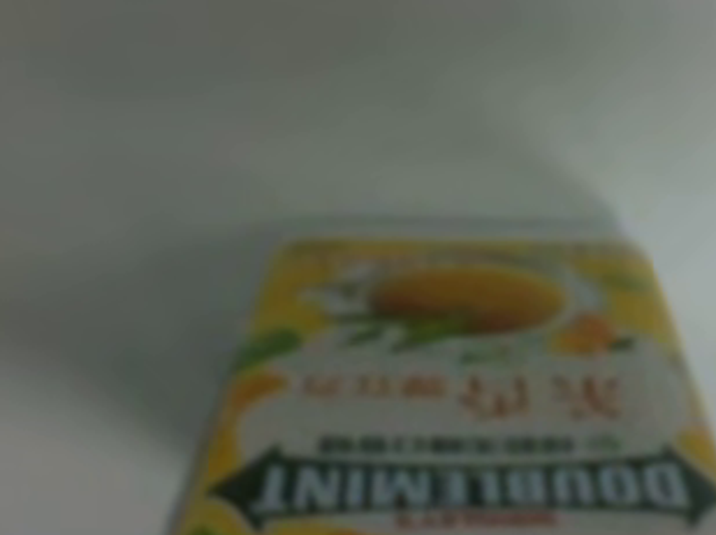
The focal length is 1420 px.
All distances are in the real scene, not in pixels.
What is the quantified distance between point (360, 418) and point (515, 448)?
12 millimetres

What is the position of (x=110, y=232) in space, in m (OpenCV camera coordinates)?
(-0.026, -0.004, 0.153)

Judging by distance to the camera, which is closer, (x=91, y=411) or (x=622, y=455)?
(x=622, y=455)

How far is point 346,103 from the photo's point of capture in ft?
0.480

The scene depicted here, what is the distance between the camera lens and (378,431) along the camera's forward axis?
104mm

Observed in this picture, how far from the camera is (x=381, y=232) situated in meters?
0.149

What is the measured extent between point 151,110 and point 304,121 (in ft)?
0.050

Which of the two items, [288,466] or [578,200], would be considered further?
[578,200]

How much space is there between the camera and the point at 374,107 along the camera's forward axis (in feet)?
0.480

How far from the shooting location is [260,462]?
0.101m

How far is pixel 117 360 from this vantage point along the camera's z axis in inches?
6.22

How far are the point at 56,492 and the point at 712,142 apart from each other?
0.270ft

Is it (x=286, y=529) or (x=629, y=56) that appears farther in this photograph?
(x=629, y=56)

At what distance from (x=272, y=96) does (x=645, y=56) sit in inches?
1.49

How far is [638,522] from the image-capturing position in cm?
9.3

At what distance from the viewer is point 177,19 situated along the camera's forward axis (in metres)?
0.144

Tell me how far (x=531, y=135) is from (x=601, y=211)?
1.1 cm

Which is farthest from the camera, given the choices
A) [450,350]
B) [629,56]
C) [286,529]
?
[629,56]

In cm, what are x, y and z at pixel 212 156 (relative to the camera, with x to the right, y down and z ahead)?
(-1.5, -1.1, 14.9)

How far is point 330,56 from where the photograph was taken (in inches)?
5.70

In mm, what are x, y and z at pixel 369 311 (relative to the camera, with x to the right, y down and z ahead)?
(1, 4, 129)

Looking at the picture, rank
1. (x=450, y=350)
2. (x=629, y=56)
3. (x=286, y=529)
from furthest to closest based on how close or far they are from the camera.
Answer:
(x=629, y=56) → (x=450, y=350) → (x=286, y=529)
